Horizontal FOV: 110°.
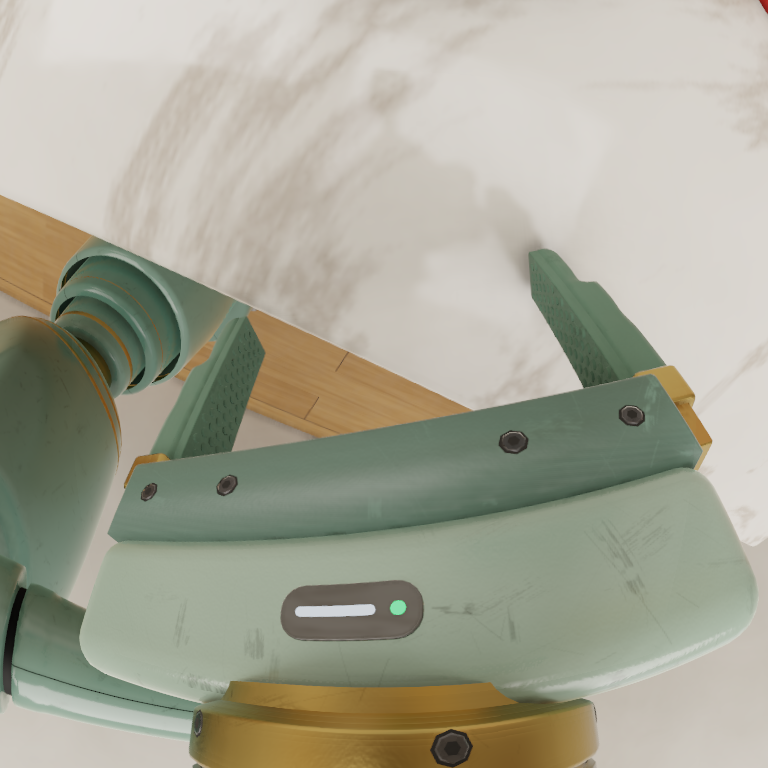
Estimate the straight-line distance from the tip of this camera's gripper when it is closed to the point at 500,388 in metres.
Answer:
0.07

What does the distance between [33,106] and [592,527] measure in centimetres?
21.9

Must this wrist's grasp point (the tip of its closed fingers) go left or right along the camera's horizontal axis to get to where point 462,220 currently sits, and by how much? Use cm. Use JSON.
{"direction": "right", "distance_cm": 2.7}

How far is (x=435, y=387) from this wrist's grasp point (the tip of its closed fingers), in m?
0.05

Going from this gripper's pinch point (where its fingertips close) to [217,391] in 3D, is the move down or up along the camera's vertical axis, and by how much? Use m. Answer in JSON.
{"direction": "down", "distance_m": 0.034}

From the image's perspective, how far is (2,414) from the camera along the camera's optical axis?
240mm

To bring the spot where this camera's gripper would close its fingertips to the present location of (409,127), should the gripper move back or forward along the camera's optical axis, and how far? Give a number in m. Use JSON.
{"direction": "back", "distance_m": 0.038}

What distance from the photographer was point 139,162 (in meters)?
0.11

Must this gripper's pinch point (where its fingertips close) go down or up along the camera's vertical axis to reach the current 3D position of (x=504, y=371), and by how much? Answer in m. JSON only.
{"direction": "down", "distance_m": 0.025}

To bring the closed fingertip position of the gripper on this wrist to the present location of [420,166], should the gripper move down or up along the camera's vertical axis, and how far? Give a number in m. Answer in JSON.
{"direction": "up", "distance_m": 0.042}

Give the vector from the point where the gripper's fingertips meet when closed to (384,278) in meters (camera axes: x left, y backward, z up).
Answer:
(0.001, 0.001, 0.009)

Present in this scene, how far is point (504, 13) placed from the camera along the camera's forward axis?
0.08 meters

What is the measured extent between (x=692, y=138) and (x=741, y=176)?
0.04 metres

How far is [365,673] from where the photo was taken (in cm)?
3.8

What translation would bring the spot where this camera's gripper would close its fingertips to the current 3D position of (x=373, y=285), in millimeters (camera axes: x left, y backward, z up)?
(5, -1, 7)

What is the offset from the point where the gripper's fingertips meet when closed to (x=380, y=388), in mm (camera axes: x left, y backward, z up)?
(14, -1274, -47)

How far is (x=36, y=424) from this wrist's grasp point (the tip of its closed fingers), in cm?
36.7

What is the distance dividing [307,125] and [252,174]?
26 mm

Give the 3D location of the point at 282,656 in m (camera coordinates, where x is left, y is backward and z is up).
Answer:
(0.013, -0.041, -0.035)

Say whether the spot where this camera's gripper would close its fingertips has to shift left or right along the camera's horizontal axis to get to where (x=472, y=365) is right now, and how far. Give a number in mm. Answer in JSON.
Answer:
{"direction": "right", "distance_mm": 38}
